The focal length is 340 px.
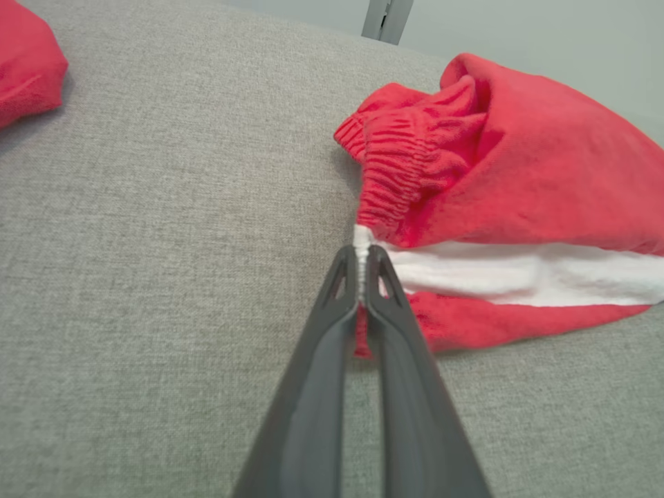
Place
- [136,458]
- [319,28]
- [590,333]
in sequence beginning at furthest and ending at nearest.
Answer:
[319,28] > [590,333] > [136,458]

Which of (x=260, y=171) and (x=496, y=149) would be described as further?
(x=260, y=171)

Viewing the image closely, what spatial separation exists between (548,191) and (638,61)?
903mm

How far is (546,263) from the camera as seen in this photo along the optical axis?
15.0cm

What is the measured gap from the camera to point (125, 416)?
102 mm

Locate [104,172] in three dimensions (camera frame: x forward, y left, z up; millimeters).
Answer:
(146, 97, 33)

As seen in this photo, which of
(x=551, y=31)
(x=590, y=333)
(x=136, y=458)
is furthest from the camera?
(x=551, y=31)

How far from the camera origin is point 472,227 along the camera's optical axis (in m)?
0.124

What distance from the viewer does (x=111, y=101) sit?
0.172m

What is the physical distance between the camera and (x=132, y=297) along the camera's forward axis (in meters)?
0.120

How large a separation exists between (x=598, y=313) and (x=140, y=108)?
25.5cm

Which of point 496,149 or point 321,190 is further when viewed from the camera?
point 321,190

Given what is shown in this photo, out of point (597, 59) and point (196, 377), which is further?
point (597, 59)

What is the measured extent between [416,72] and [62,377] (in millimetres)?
307

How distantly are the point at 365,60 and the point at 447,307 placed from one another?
237mm

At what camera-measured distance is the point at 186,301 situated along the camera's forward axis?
0.124 metres

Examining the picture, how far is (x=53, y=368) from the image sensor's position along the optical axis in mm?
104

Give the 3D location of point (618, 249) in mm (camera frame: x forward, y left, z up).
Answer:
(161, -147, 0)

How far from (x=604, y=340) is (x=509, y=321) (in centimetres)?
6.4

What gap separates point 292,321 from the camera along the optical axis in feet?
0.420

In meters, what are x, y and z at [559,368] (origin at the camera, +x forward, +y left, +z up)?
(0.142, -0.100, -0.053)

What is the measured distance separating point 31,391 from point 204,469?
0.056 m

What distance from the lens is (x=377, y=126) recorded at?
0.129m
